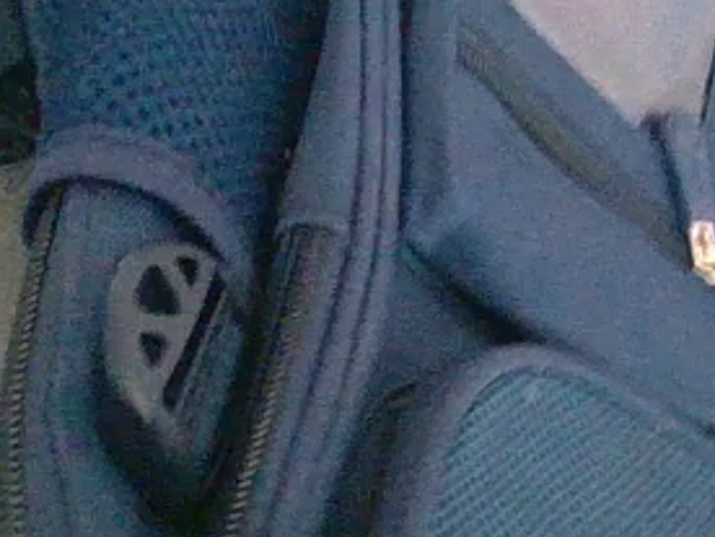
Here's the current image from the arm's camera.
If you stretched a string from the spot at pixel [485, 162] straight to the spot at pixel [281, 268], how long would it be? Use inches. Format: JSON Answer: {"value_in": 2.0}
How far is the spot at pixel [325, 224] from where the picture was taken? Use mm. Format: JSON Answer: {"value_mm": 167}
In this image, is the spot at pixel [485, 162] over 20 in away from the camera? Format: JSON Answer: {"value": false}
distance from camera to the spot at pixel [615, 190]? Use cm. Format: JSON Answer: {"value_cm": 23.1}
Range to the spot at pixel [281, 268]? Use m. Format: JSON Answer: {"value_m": 0.167}
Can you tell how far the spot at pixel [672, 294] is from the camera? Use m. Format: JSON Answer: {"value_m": 0.233}
